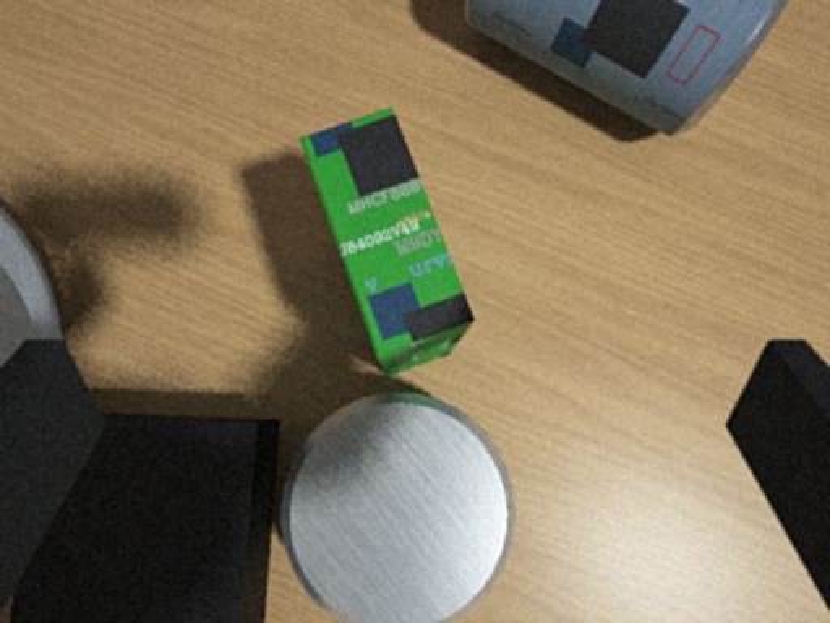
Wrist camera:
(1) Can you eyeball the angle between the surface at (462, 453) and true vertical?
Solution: About 90 deg
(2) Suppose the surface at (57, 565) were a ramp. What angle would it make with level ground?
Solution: About 0 deg
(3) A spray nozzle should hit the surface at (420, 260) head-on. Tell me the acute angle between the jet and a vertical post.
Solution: About 0 deg
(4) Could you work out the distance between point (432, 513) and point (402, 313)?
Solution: About 3.5 in
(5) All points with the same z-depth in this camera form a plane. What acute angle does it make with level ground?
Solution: About 10 deg
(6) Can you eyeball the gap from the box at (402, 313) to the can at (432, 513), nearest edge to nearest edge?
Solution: About 0.3 in
